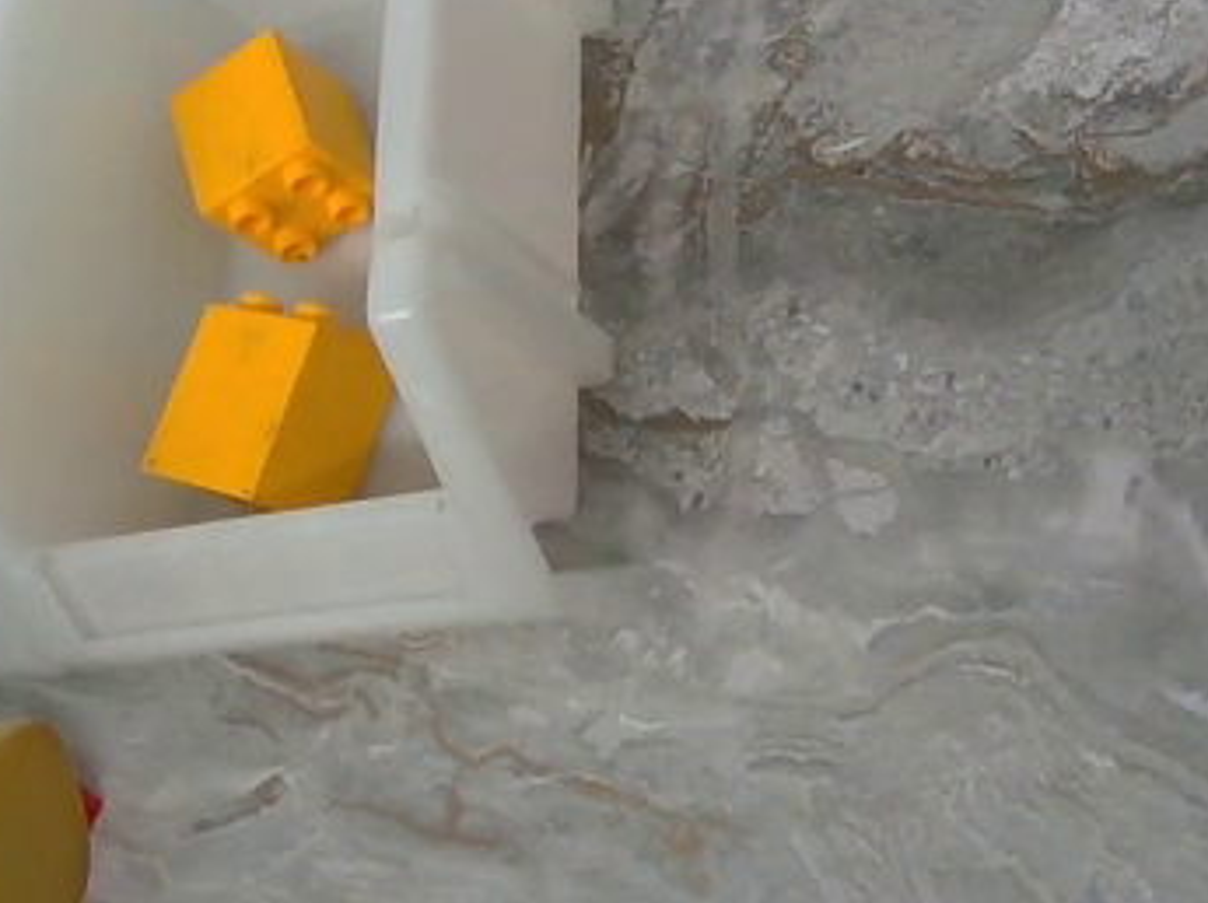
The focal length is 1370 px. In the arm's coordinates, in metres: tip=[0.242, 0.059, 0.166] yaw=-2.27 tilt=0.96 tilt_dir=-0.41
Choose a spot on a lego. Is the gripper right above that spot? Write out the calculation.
Lego: at (278, 148)
Going straight down, the gripper lands at: (1112, 864)
Error right in the image ≈ -0.158 m
Error up in the image ≈ 0.152 m
Image right, in the arm's axes = (cos(yaw), sin(yaw)) = (cos(-2.27), sin(-2.27)) = (-0.644, -0.765)
Image up, in the arm's axes = (-sin(yaw), cos(yaw)) = (0.765, -0.644)
Move = error right × image right + error up × image up = -0.158 × (-0.644, -0.765) + 0.152 × (0.765, -0.644) = (0.218, 0.023) m
New position = tip + move = (0.242, 0.059) + (0.218, 0.023) = (0.460, 0.082) m
Length of the move = √(0.218² + 0.023²) = 0.219 m
Lined up (within 0.02 m)? 0.219 ≥ 0.02, so no
